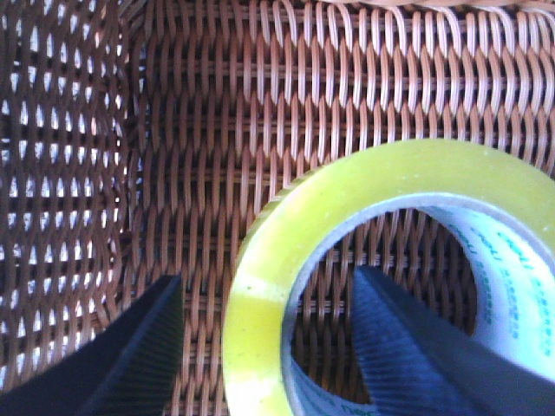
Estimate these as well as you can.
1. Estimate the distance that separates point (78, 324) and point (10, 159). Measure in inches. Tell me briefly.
As the crow flies, point (78, 324) to point (10, 159) is 2.6 inches.
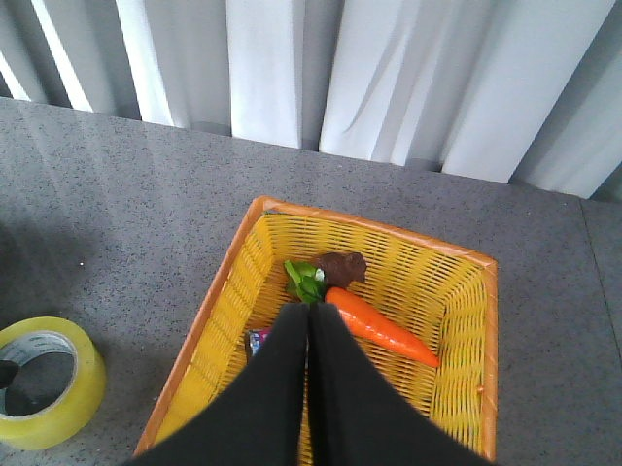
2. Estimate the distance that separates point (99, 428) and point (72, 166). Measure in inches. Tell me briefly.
As the crow flies, point (99, 428) to point (72, 166) is 13.8 inches.
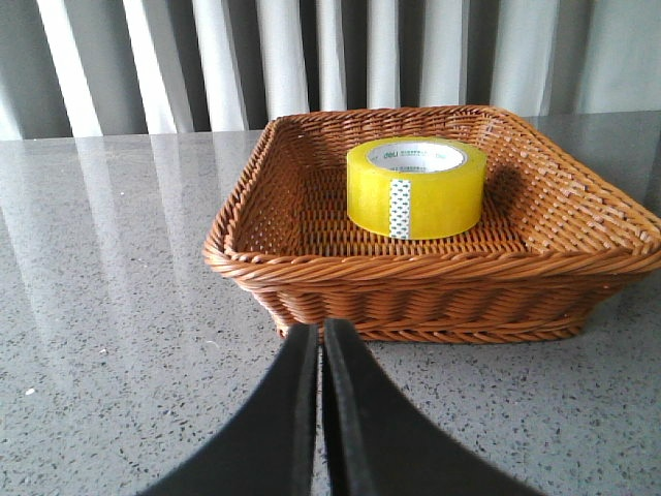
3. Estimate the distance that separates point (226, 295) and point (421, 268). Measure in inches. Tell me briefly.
As the crow flies, point (226, 295) to point (421, 268) is 6.4 inches.
